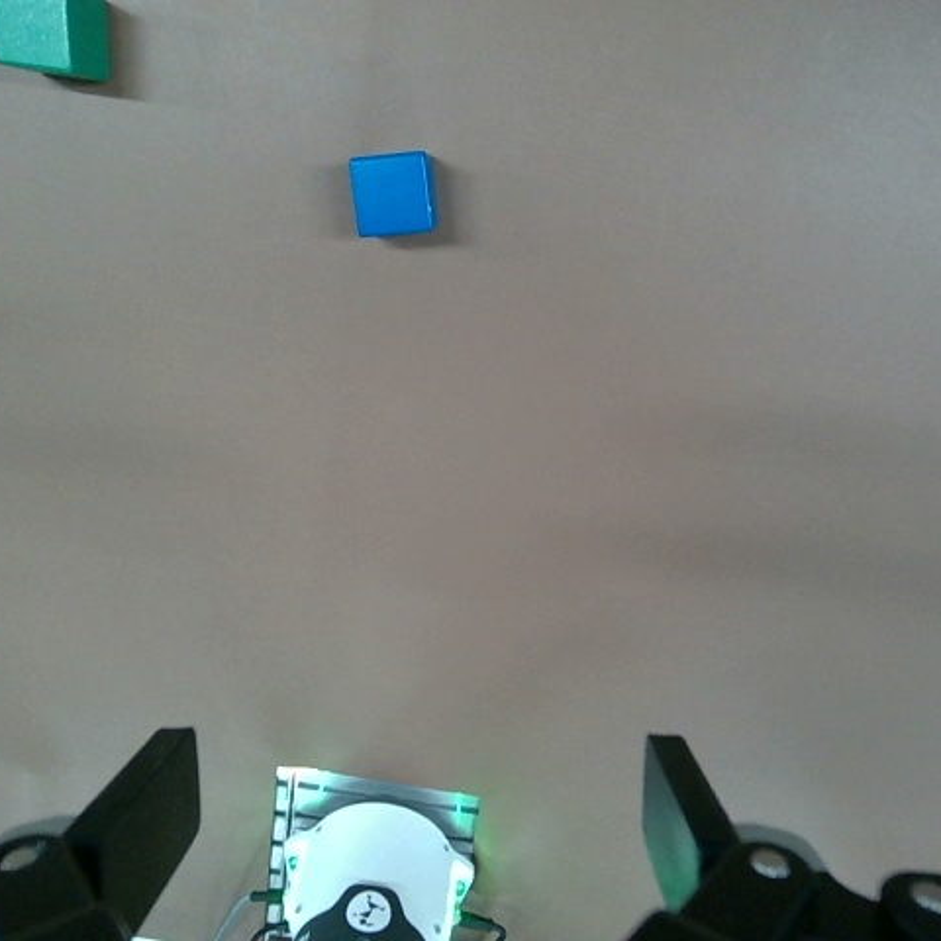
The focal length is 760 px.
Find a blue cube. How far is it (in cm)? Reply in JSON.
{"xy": [389, 195], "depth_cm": 49.4}
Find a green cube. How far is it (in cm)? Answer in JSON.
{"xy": [49, 34], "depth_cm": 46.0}
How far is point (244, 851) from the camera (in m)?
0.76
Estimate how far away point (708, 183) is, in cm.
52.9
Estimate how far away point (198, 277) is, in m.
0.56
